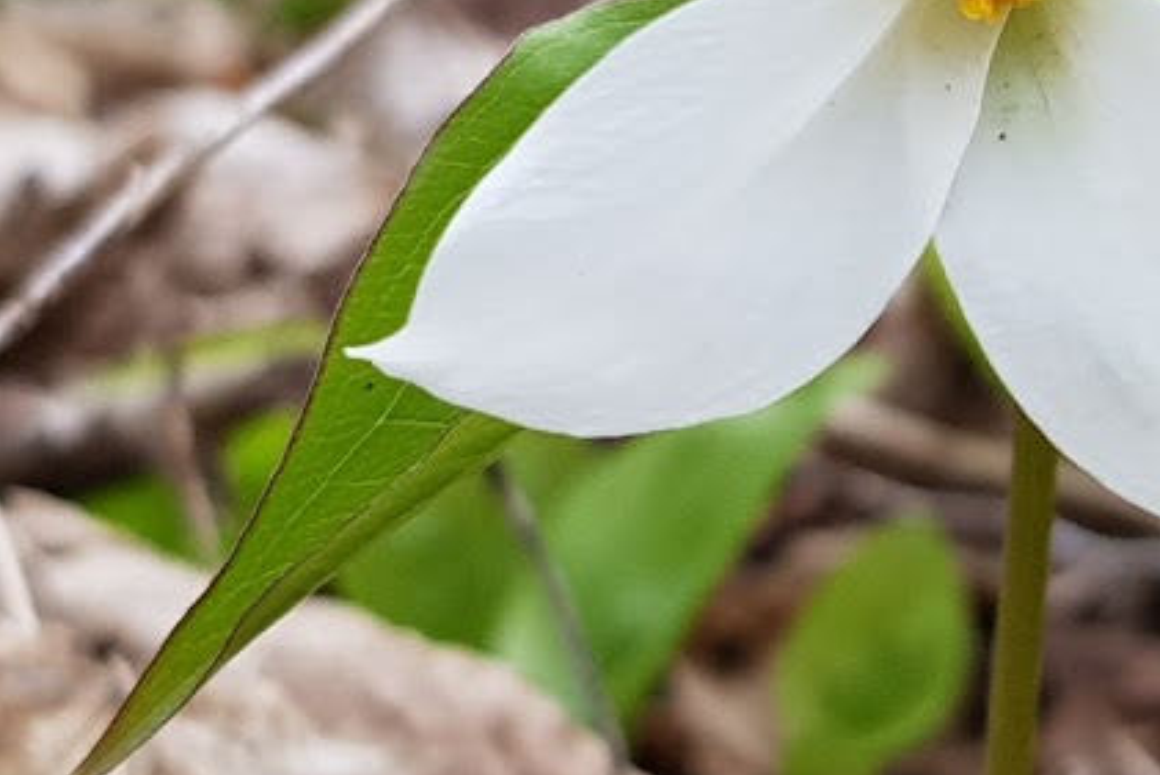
From end to end, how long is the white petal @ x=703, y=208 (m)? Digits only. 0.050
Find the true width of the white petal @ x=703, y=208. Measure in m. Digits only. 0.028
Which is closer to the camera if you compare the white trillium flower @ x=976, y=97 and the curled dry leaf @ x=252, y=737? white trillium flower
How far away from the viewer does the white petal @ x=703, y=208 sit (m)? Digits only. 0.195
